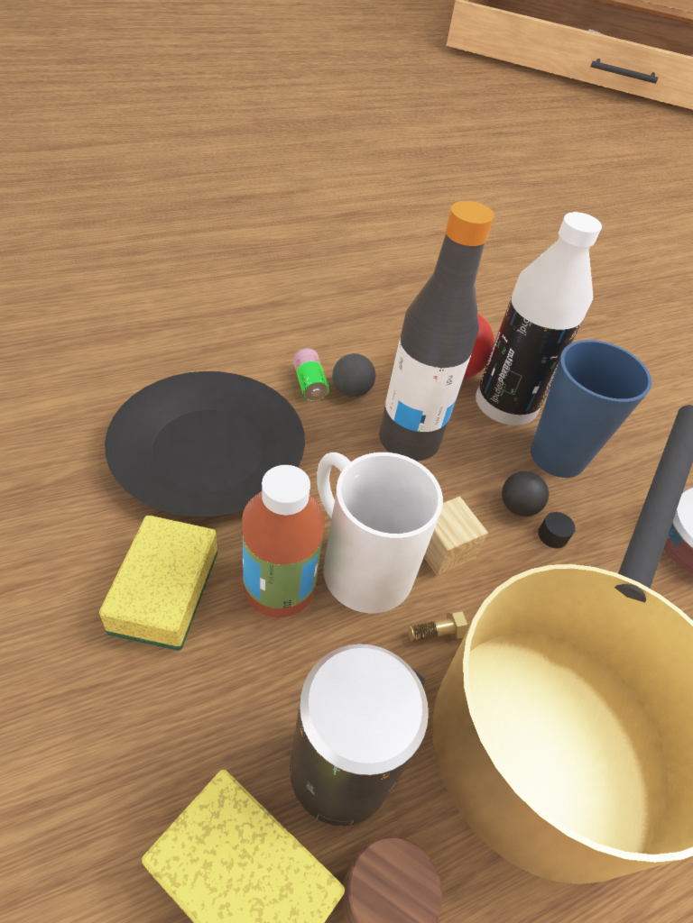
The camera is separated from the bolt @ (440, 627) by 476 millimeters.
The bottle @ (281, 543) appears at a camera distance of 413 millimeters.
In camera coordinates, the surface at (100, 593) has a depth of 479 millimeters.
The depth of the ball @ (354, 375) is 614 millimeters.
Comparing how far the surface at (127, 664) and the surface at (392, 673) are from the camera, the farther is the surface at (127, 664).
